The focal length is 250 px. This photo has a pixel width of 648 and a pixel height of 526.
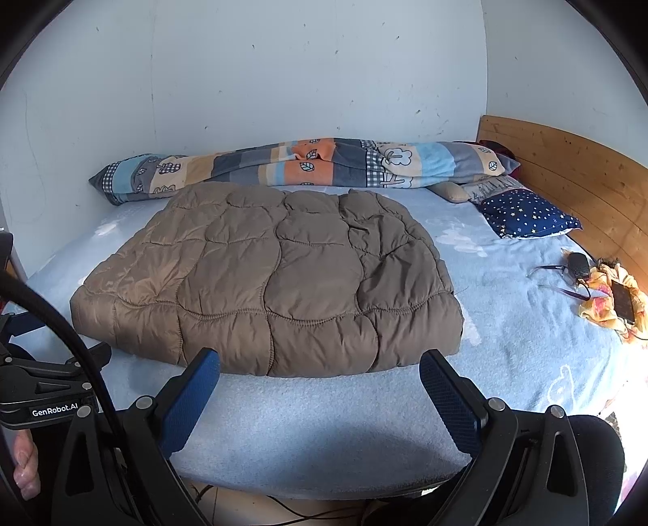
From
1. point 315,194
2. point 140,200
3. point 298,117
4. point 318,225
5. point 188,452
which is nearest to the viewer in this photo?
point 188,452

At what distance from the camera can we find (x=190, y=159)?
0.809 meters

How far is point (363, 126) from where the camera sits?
3.609 feet

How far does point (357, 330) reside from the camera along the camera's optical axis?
0.219 m

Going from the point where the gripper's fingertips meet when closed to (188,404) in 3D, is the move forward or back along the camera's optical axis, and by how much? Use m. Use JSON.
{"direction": "back", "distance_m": 0.057}

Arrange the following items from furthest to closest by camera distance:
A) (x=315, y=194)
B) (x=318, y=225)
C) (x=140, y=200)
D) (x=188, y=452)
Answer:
(x=140, y=200), (x=315, y=194), (x=318, y=225), (x=188, y=452)

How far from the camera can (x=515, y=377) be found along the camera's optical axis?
22.1cm

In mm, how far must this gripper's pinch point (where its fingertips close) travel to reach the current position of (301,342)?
90

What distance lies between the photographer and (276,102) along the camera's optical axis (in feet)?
3.344

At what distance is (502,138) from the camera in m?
0.845

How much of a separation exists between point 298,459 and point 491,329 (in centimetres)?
29.8

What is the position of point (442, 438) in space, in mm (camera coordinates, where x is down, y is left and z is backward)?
(165, -126, -190)

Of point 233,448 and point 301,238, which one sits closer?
point 233,448

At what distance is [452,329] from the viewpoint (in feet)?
0.717

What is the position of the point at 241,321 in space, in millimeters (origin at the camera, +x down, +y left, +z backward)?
(41, 73, -220)

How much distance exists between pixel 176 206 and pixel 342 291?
0.998ft

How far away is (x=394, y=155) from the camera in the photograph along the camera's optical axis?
75.7 cm

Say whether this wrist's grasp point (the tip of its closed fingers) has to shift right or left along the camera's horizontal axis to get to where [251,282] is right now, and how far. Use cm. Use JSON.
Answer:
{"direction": "left", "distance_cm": 6.9}

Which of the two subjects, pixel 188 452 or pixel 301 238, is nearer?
pixel 188 452

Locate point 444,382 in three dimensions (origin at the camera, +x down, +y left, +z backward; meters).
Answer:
(0.041, -0.048, -0.080)

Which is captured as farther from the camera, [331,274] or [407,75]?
[407,75]

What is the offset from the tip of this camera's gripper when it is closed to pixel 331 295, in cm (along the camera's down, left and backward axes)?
(-1.9, -1.0, -10.8)

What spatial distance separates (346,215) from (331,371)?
24.6 centimetres

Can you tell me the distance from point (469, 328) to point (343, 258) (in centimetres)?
20.1

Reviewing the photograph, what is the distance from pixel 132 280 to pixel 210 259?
0.343 feet

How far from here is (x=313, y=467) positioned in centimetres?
17.8

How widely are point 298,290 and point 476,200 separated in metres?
0.834
